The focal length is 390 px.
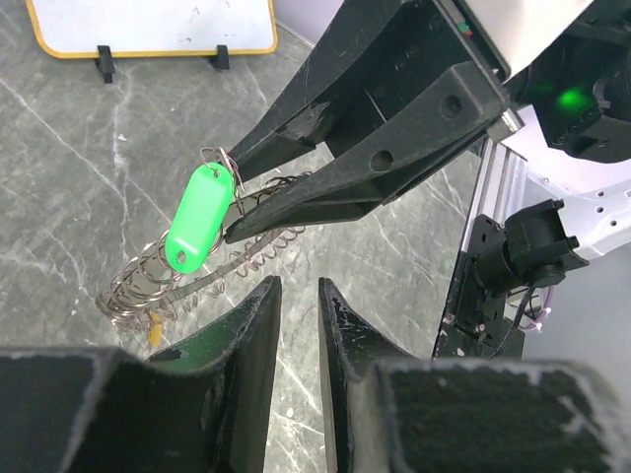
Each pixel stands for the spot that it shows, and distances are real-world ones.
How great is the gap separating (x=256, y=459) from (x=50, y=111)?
1.581 feet

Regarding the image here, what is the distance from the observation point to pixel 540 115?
232mm

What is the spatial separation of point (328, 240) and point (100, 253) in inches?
10.03

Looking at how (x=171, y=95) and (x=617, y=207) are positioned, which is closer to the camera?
(x=617, y=207)

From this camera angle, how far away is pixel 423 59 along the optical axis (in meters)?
0.149

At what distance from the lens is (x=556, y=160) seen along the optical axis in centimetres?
68.7

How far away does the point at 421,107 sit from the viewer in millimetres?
139

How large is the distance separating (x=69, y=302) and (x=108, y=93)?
0.861 feet

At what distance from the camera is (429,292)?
1.663 feet

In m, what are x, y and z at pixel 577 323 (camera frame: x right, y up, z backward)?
(0.396, -0.128, -0.576)

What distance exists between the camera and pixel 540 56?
0.646ft

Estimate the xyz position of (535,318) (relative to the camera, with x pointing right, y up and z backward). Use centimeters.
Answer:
(31.5, -11.4, -54.4)

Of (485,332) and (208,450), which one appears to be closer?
(208,450)

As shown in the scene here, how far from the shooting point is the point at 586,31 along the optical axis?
181mm

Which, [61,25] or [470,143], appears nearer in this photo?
[470,143]

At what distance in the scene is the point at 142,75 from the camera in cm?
49.6

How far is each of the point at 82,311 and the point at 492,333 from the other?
477 millimetres
